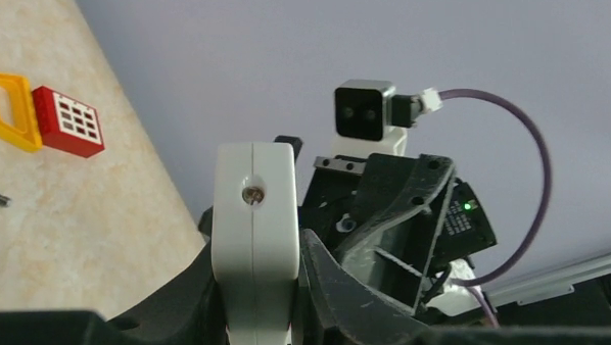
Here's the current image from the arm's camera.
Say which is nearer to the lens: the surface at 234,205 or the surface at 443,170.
the surface at 234,205

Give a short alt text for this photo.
Tilted robot gripper view of a white rounded object, black machinery and a wooden tabletop.

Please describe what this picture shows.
A tilted view from a robot's gripper shows a rounded white object up close, black mechanical parts with a curved cable, and a light wooden surface with a red item and a yellow item against a grey background.

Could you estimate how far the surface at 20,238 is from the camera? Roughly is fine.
about 429 millimeters

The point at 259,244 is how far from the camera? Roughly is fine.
about 98 millimeters

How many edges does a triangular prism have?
Nine edges

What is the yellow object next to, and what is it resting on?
It is next to a red object with a white grid-like face, and it rests on the light wooden surface.

